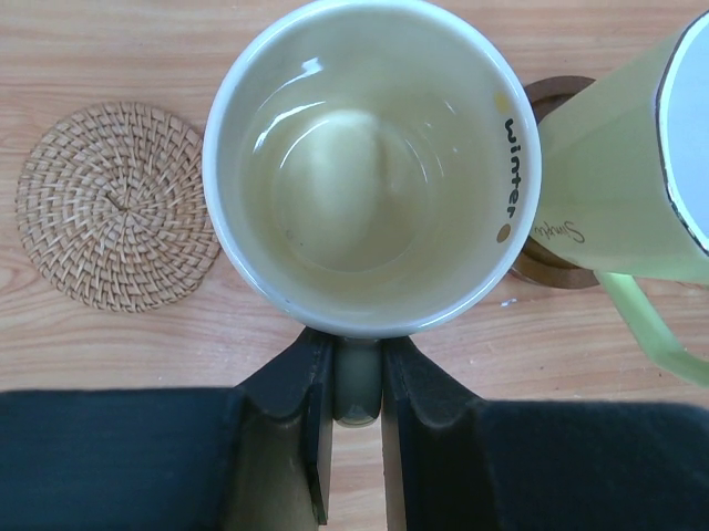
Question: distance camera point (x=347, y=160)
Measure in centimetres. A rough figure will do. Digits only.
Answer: 14

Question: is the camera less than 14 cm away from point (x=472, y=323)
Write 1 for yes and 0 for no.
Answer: 0

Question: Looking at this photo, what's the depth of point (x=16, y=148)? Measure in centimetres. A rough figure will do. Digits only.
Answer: 20

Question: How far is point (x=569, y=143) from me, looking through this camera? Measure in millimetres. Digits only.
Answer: 148

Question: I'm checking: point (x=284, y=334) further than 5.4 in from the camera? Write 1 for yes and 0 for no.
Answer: 1

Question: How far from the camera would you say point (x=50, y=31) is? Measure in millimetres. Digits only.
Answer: 204

